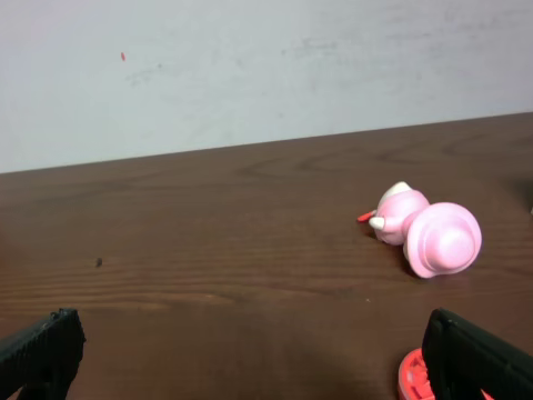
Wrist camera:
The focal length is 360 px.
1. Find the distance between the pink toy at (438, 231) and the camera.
29.3 cm.
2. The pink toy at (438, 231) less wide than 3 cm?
No.
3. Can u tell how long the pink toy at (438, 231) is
9.6 cm.
